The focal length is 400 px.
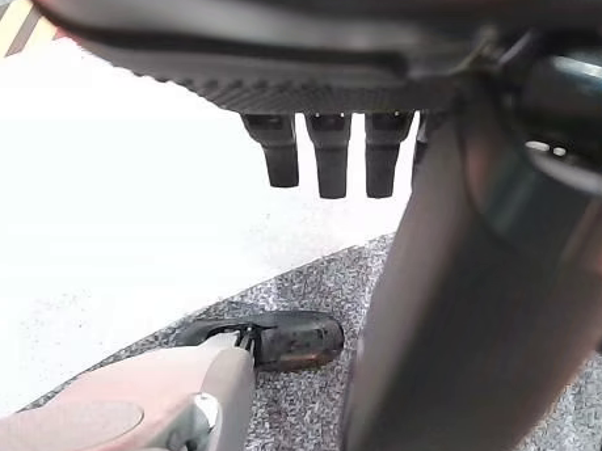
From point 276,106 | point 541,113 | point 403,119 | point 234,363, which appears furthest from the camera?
point 234,363

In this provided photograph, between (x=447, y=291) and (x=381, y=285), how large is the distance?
0.029 meters

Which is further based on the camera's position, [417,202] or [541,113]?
[417,202]

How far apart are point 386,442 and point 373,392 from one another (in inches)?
0.51

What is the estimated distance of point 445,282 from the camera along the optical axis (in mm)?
71

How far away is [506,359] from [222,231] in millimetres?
492

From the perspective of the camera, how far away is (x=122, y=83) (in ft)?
1.931

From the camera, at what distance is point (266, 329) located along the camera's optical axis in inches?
19.04

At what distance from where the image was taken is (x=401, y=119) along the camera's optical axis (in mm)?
112

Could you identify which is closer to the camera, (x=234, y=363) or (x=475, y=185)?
(x=475, y=185)

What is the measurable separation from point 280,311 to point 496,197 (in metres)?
0.470

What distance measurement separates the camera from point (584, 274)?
0.058 meters

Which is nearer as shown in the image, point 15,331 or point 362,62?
point 362,62

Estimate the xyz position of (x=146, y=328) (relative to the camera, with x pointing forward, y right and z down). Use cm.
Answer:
(52.3, -18.4, 12.5)

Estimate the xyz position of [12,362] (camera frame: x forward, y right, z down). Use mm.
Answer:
(520, -329, 158)

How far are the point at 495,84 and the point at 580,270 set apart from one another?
1.29 inches

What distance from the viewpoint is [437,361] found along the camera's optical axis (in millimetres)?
79

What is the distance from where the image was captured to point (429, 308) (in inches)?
2.98

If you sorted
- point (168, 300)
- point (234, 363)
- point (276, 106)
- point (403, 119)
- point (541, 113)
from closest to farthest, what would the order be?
1. point (541, 113)
2. point (276, 106)
3. point (403, 119)
4. point (234, 363)
5. point (168, 300)

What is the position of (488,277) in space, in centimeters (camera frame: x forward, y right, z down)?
(6.5, 3.3, 0.9)

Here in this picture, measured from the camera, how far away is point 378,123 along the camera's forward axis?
0.119m

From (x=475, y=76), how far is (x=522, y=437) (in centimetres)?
7.8

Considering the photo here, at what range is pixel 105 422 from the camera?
6.86 inches
